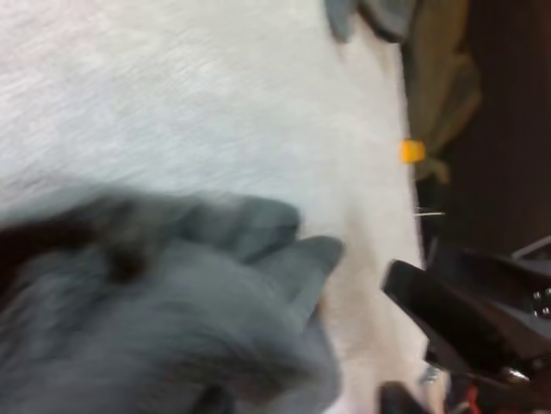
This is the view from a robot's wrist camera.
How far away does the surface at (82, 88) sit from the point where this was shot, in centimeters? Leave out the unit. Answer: 22.1
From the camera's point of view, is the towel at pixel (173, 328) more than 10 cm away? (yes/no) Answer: Yes
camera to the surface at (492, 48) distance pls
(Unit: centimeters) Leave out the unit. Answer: 107.0
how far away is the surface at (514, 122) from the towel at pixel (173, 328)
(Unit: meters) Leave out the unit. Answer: 1.036
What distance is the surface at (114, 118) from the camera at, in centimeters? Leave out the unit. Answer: 23.3
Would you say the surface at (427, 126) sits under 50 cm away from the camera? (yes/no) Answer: No
